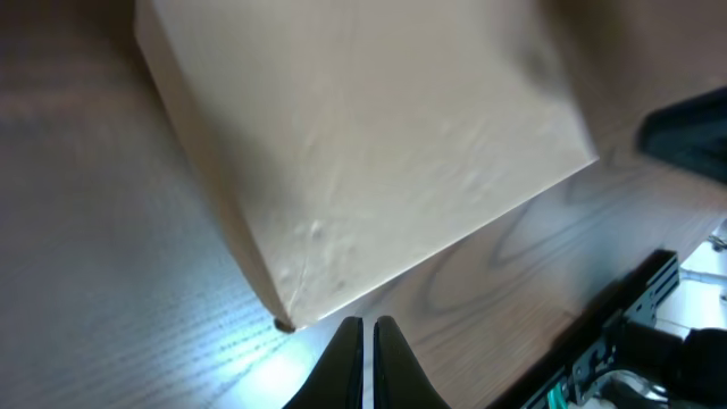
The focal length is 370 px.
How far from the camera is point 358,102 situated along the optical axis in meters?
0.163

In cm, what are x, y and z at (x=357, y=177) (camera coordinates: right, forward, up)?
(-0.4, 16.4, 1.2)

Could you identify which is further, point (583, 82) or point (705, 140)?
point (583, 82)

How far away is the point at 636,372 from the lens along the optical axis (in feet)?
1.432

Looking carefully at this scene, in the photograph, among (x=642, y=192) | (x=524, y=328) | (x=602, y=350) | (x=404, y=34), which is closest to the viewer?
(x=404, y=34)

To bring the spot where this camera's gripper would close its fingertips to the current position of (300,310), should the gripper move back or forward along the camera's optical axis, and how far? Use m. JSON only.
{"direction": "forward", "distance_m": 0.059}

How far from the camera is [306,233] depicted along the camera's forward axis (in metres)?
0.153

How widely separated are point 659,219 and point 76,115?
0.722m

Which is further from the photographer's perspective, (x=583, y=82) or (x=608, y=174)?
(x=608, y=174)

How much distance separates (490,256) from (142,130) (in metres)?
0.317

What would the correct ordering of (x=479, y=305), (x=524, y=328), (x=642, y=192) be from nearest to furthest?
(x=479, y=305)
(x=524, y=328)
(x=642, y=192)

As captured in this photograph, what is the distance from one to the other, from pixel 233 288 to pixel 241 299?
0.010 meters

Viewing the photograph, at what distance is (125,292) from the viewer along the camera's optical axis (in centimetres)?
21.3

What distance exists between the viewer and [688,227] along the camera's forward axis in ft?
2.077

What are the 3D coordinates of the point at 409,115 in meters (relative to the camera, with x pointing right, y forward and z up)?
(0.021, 0.177, 0.043)

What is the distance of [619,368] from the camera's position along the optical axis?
454 millimetres

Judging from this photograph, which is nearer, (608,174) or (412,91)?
(412,91)

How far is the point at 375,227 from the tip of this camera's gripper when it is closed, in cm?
7.9

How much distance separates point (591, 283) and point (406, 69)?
44.6cm

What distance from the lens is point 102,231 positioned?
20.5cm

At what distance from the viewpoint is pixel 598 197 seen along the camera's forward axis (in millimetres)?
470

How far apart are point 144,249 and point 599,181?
50.0 centimetres

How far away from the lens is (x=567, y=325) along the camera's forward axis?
46.1 cm

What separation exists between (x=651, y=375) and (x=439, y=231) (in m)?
0.415

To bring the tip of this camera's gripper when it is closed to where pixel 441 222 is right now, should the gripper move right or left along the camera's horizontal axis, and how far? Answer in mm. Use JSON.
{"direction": "right", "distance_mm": 40}

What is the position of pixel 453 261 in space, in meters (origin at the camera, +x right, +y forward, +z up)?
(0.083, 0.348, -0.053)

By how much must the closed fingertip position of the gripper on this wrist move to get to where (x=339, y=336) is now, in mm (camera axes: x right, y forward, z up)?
(-5, -15, 5)
